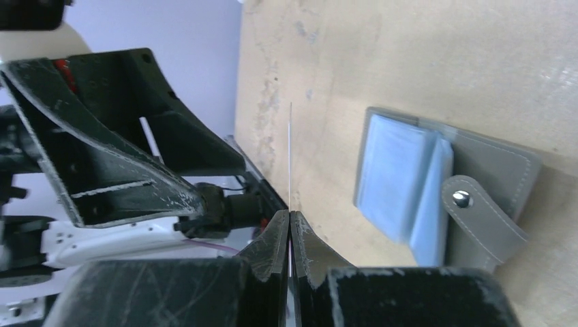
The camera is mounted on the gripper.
Q: The spot at pixel (165, 137) and the spot at pixel (328, 149): which is further from the camera?
A: The spot at pixel (328, 149), it's more distant.
Q: farther from camera: the spot at pixel (54, 154) or the spot at pixel (278, 171)?
A: The spot at pixel (278, 171), I'd say.
Q: Guess how far the spot at pixel (63, 63) is from the lens. Give it in m.
A: Somewhere near 0.181 m.
Q: From where this photo was taken, how far away is the spot at pixel (51, 201)? Give it in m.
A: Looks like 0.625 m.
Q: The spot at pixel (13, 169) is how far from the camera? Give it in m.
A: Around 0.224 m.
Q: Between the spot at pixel (51, 201) and the spot at pixel (13, 169), what's the distance? Give it in m.
A: I get 0.509 m.
